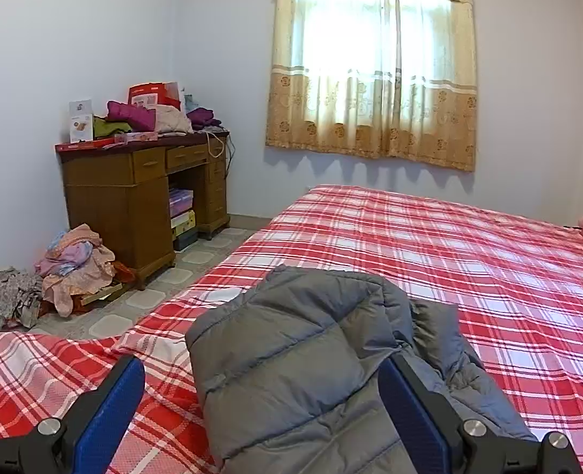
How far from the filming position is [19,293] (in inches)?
51.39

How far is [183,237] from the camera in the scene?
7.662 feet

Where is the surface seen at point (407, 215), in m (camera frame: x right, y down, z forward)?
(0.431, -0.086, 1.194)

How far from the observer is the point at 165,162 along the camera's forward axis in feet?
6.206

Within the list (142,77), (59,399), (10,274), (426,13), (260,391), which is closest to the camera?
(260,391)

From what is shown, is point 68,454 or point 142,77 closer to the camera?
point 68,454

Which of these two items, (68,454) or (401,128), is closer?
(68,454)

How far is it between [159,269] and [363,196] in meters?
1.369

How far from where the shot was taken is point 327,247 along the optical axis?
80.1 cm

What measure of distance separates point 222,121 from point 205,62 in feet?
1.882

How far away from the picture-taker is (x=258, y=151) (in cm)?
266.1

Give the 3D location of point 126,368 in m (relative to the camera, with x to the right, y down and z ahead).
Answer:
(-0.053, 0.042, 0.094)

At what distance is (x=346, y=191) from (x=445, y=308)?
1.248 m

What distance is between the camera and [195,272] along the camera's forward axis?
206.6 cm

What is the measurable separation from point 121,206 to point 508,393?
6.039ft

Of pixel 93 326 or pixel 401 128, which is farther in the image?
pixel 401 128

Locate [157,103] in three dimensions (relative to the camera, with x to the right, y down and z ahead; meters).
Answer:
(-0.953, -1.009, 2.189)

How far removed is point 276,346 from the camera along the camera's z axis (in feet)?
0.857

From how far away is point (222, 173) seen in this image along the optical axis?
2648 millimetres

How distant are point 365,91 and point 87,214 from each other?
6.736 feet

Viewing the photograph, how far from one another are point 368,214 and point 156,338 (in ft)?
2.914

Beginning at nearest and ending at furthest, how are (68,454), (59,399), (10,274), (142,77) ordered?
(68,454) < (59,399) < (10,274) < (142,77)

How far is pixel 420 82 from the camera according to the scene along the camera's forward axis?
6.935 ft
